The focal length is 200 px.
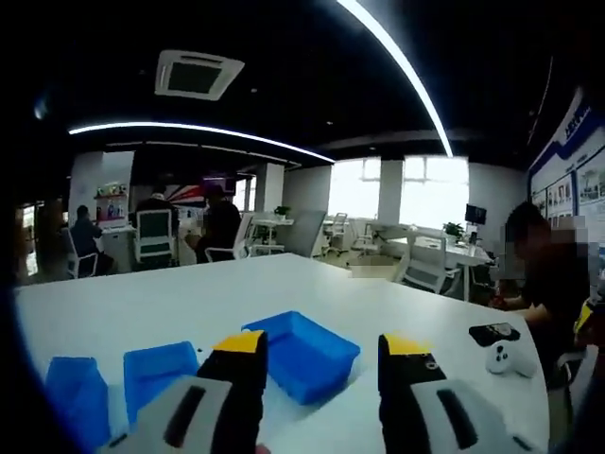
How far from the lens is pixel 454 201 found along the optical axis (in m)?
3.597

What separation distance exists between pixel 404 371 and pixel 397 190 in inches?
193.97

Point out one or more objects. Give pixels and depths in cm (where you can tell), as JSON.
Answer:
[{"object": "ceiling vent", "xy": [194, 76]}, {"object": "small white controller", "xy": [510, 357]}, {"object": "large blue bin", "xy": [307, 351], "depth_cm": 33.0}, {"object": "seated person", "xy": [552, 283]}, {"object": "dark phone", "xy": [492, 332]}]

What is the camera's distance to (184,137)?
10.693 feet

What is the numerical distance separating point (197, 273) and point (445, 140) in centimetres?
397.9

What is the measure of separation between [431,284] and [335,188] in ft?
13.962

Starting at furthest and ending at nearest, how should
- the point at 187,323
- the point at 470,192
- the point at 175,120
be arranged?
the point at 470,192
the point at 175,120
the point at 187,323

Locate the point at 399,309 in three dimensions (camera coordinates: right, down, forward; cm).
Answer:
(23.3, 18.0, 51.6)

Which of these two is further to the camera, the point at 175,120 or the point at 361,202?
the point at 361,202

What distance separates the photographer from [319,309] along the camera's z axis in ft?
1.664

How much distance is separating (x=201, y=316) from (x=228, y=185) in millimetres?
2847

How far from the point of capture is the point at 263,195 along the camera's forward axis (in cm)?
562.3

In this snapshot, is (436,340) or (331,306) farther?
(331,306)

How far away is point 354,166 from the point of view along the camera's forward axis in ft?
16.439

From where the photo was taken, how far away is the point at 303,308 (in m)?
0.506

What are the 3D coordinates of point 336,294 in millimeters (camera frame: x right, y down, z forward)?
(58, 151, 613)

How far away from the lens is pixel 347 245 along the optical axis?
4.545 metres

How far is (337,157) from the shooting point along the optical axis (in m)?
5.125
